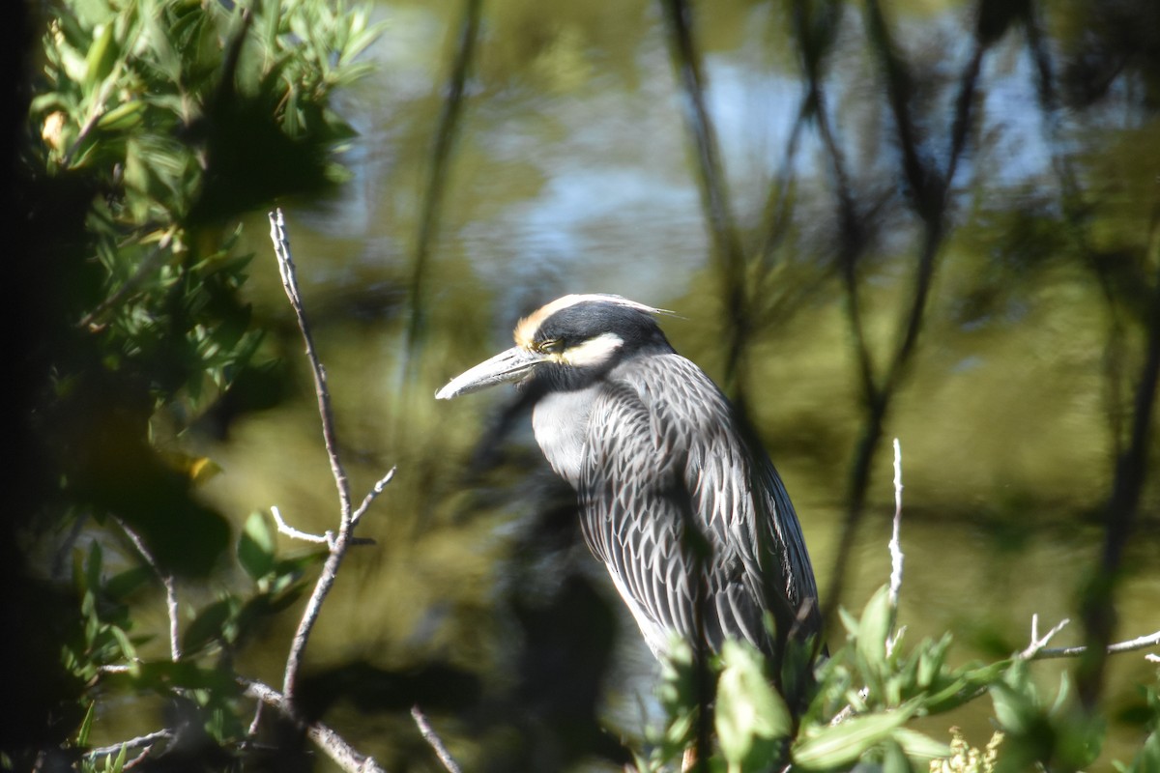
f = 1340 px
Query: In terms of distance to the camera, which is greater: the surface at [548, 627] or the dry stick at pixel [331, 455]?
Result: dry stick at pixel [331, 455]
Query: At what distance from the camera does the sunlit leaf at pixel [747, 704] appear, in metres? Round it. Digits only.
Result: 0.75
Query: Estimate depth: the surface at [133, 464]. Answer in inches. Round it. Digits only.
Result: 26
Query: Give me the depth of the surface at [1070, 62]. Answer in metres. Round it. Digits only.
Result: 0.85
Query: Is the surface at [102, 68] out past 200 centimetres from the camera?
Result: no
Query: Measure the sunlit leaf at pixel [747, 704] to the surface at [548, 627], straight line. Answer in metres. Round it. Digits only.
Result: 0.13
